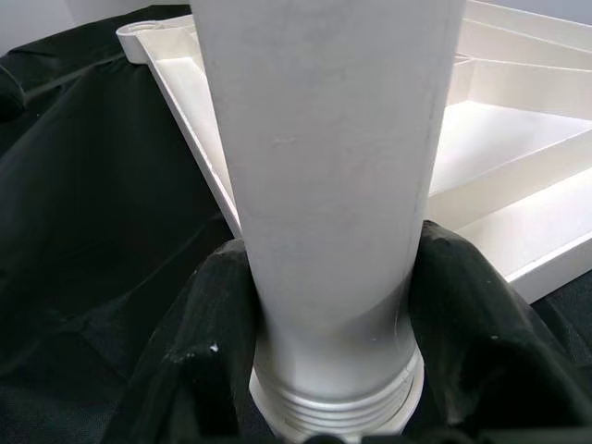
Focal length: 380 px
1. Which one is farther, camera-wise: the spot at (183, 248) or the leg at (327, 166)?
That would be the spot at (183, 248).
2. What's the spatial distance between the spot at (82, 419) and the leg at (327, 166)? Round it.
It's about 13 centimetres.
3. Distance from the spot at (568, 171) to the spot at (41, 388)? Round it.
It comes to 26 centimetres.
4. camera to the spot at (42, 428) distance pls
Round it.
Maybe 12 centimetres.
5. Could you estimate how far the spot at (41, 388) is from the camera? Round it.
Roughly 14 centimetres from the viewpoint.
